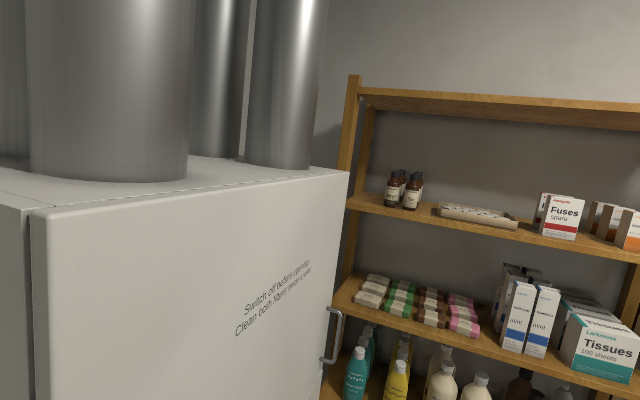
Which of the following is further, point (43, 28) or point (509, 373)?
point (509, 373)

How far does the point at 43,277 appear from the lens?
0.554 feet

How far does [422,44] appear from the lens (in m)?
1.072

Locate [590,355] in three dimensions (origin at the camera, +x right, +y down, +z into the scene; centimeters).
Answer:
(65.9, 37.9, 77.5)

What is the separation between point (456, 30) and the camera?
1.032m

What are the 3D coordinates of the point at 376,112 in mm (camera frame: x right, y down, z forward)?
(205, -317, 1151)

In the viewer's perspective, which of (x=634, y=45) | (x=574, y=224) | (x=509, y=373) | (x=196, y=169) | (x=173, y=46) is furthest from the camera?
(x=509, y=373)

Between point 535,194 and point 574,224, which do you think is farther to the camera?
point 535,194

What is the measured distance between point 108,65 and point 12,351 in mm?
203

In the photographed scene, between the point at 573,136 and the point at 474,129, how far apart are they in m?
0.273

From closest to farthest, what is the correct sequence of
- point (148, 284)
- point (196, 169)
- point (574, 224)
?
point (148, 284) → point (196, 169) → point (574, 224)

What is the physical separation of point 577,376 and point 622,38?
3.012 ft

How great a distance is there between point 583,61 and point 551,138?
0.228 meters

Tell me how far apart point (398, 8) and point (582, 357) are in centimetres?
114.7

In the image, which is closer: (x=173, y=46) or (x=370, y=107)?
(x=173, y=46)

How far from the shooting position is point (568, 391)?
96.5cm

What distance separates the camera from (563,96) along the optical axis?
955 mm

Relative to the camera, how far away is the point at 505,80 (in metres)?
1.002

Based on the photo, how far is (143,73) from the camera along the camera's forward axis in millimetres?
261

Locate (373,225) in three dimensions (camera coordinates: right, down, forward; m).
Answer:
(0.203, 0.097, 1.204)

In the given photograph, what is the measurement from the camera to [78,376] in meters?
0.192

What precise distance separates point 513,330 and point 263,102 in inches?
33.02

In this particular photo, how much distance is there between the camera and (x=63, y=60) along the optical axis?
0.240 metres
